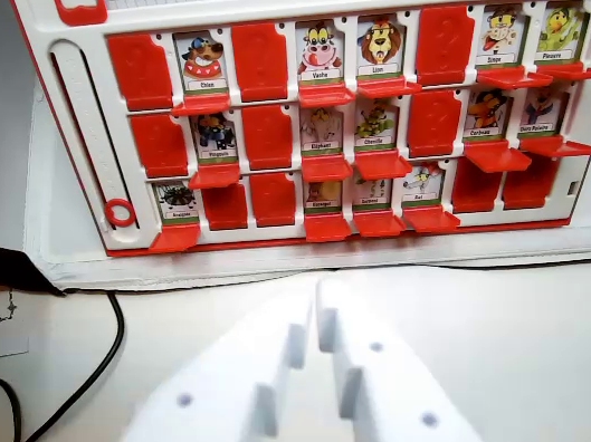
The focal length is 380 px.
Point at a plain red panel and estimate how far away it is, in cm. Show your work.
Position in the image: (259, 59)
Endpoints: (235, 64), (287, 58)
Size in pixels = √((287 − 235)² + (64 − 58)²) = 52 px
Real size ≈ 2.8 cm
Distance from the camera = focal length × real size ÷ size in pixels = 380 × 2.8 ÷ 52 = 20.5 cm
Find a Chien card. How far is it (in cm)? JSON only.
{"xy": [203, 59], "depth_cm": 21.0}
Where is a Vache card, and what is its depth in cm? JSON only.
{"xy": [318, 54], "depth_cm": 20.9}
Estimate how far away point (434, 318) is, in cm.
26.5
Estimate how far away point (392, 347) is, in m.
0.073
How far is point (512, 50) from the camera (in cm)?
20.8
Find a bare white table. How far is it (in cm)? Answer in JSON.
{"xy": [539, 333], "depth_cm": 26.1}
